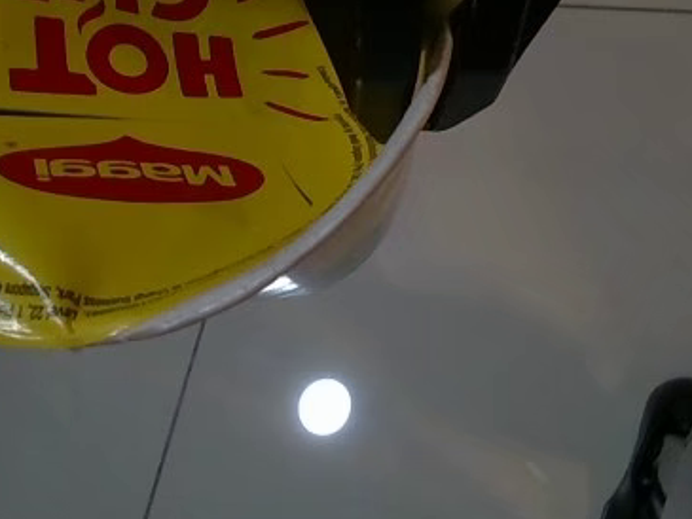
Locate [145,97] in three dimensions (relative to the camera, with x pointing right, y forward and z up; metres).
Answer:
(-0.032, 0.118, 0.026)

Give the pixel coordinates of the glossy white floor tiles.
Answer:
[552, 258]

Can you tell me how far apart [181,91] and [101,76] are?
12 millimetres

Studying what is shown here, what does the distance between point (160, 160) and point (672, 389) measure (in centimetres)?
53.2

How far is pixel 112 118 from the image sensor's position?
0.370ft

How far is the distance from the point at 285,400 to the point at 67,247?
566mm

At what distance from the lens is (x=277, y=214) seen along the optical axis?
0.11 metres

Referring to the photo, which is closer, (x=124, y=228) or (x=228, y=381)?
(x=124, y=228)

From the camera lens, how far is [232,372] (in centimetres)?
66.9

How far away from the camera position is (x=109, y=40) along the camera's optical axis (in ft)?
0.39

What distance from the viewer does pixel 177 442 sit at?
66.3 centimetres

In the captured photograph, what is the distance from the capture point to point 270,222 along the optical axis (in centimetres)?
10.7

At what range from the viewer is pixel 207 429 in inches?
26.01

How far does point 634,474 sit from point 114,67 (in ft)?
1.70

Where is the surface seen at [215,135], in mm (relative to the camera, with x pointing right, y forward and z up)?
(-21, 118, 20)

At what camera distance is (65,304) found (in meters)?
0.09
